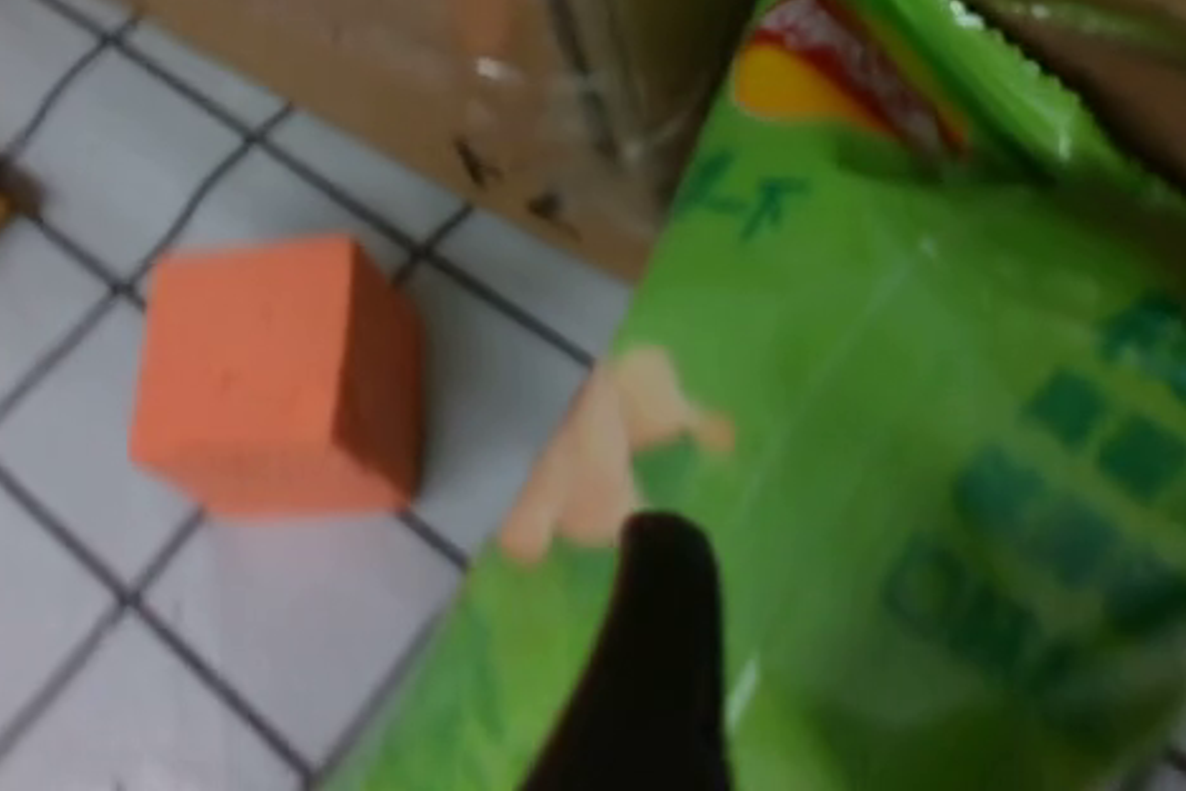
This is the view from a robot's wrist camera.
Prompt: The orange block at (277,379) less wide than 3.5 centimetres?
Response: no

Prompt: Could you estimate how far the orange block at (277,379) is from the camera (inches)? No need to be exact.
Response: around 10 inches

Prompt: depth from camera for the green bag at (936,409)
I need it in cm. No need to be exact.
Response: around 17 centimetres

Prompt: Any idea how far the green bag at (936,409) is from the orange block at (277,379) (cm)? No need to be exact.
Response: around 11 centimetres

